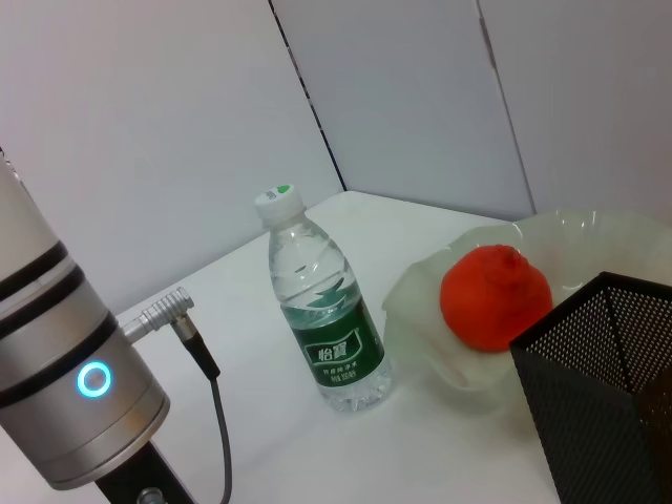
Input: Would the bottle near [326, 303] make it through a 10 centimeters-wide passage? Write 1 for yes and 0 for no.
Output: 1
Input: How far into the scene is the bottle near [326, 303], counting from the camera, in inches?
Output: 17.7 inches
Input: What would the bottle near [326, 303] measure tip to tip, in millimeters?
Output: 178 millimeters
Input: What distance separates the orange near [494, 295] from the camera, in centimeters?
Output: 47.0 centimeters
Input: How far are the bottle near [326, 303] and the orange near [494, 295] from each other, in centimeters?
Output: 12.5 centimeters
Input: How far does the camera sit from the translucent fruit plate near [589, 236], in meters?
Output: 0.517 meters
